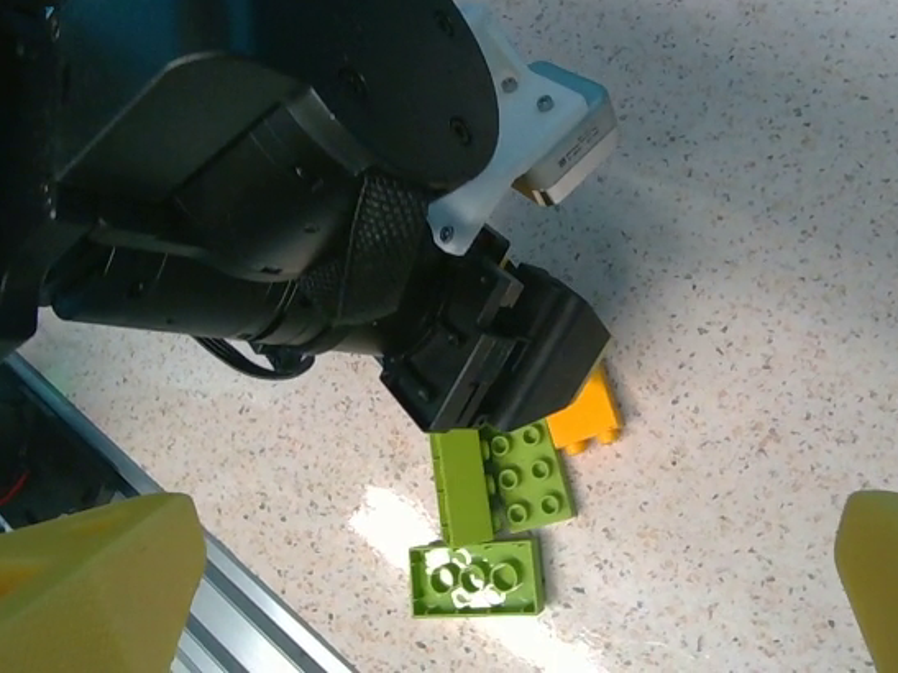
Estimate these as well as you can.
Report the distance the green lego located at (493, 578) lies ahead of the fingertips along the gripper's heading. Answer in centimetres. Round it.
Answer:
14 centimetres
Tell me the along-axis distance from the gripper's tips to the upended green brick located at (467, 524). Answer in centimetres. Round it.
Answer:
14 centimetres
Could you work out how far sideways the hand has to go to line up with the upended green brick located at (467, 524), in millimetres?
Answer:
left by 20 millimetres
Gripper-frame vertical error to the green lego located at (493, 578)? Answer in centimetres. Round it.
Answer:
down by 18 centimetres
